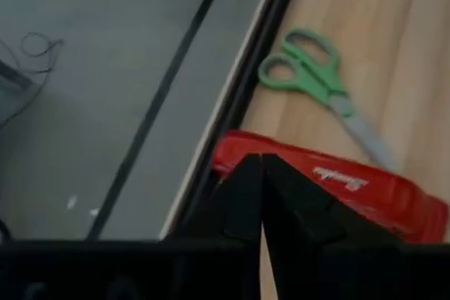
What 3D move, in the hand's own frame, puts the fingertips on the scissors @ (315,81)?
It's 6.5 centimeters to the right, 3.5 centimeters down and 23.6 centimeters forward.
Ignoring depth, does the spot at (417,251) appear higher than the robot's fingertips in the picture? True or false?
False.
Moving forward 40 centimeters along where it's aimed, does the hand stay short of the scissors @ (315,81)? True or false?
False
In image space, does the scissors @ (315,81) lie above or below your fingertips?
The scissors @ (315,81) appears above the fingertips in the picture.
